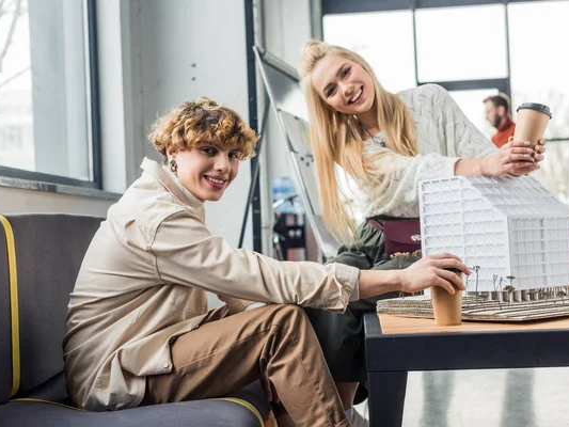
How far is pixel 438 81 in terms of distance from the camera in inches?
290

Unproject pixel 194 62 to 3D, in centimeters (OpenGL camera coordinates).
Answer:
(-43, 72, -353)

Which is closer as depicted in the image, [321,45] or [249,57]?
[321,45]

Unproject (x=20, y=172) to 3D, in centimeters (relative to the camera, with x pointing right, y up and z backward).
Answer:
(-84, 13, -237)

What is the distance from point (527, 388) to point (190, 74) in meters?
2.05

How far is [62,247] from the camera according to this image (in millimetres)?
1798

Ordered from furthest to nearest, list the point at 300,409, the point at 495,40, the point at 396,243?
the point at 495,40
the point at 396,243
the point at 300,409

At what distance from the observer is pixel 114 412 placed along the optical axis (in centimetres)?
132

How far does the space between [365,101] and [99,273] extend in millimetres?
963

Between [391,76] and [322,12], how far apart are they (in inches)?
37.9

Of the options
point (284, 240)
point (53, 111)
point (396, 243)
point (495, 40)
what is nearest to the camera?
point (396, 243)

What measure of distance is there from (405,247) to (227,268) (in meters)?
0.70

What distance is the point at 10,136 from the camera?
240cm

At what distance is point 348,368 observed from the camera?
1.82 meters

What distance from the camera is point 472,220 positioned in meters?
1.37

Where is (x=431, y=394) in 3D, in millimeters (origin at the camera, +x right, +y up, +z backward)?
(585, -719, -2928)

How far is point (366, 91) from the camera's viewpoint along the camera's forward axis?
2118mm

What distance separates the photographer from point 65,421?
1290mm

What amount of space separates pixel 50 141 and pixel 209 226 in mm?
923

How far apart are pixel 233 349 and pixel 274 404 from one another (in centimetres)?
24

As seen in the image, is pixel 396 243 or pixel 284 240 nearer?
pixel 396 243

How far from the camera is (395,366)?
1136mm
